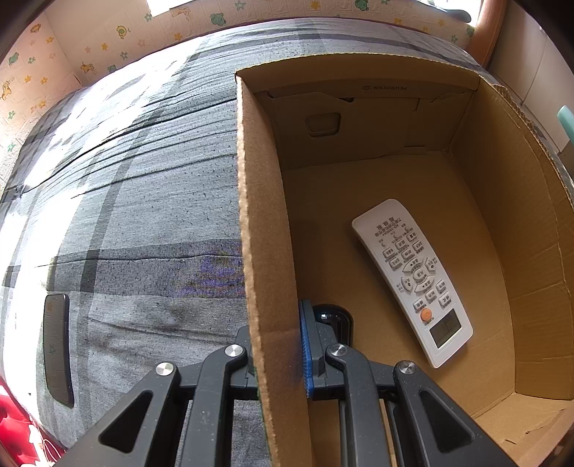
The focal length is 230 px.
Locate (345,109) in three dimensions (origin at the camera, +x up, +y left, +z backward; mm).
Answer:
(99, -47, -158)

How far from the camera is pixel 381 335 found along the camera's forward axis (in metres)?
0.146

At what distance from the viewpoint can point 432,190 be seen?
0.618ft

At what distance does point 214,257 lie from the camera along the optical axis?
186 millimetres

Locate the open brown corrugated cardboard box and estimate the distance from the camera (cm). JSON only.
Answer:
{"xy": [257, 215], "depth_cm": 8.3}

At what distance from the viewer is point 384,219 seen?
0.516ft

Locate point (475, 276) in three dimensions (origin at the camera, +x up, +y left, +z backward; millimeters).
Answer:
(-35, -172, -150)

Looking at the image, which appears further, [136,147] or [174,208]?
[136,147]

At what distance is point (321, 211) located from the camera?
0.192 meters

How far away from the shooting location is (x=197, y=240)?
0.196 meters

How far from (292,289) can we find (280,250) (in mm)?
18

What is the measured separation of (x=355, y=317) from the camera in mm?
154

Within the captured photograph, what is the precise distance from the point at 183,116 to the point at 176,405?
0.378 metres

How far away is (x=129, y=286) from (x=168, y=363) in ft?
0.530

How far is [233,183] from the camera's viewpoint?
22.2 centimetres

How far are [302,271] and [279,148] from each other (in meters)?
0.106

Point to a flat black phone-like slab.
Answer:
(57,347)

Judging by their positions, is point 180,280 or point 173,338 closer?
point 173,338
